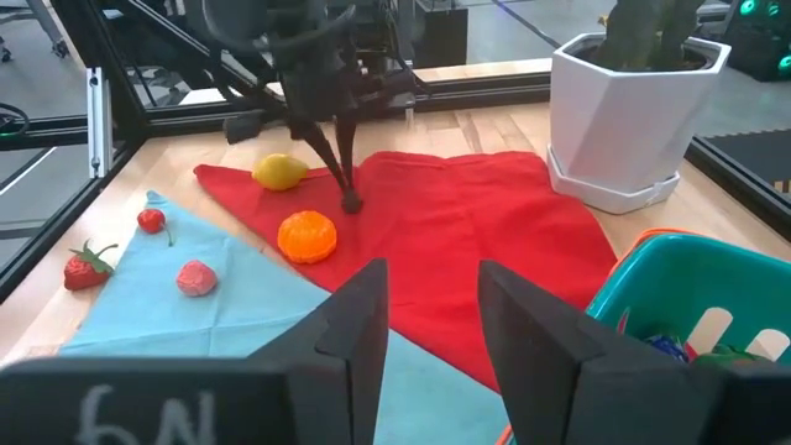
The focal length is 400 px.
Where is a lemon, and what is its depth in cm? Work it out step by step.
Location: (278, 171)
Edge pixels: (259, 162), (298, 182)
Size in the image = sqrt((298 - 259)^2 + (182 - 162)^2) = 44 px
Actual size ≈ 4.9 cm
Distance from the camera = focal length * actual size / size in the image = 400 * 4.9 / 44 = 44.5 cm
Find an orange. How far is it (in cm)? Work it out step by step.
Location: (305, 233)
Edge pixels: (277, 236), (336, 236)
Size in the image = 336 - 277 = 59 px
Actual size ≈ 5.5 cm
Distance from the camera = focal length * actual size / size in the image = 400 * 5.5 / 59 = 37.3 cm
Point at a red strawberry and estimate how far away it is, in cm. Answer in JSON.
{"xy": [87, 272], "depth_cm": 35.5}
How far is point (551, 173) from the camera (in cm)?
43.9
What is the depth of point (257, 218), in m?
0.424
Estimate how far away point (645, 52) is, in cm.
33.2
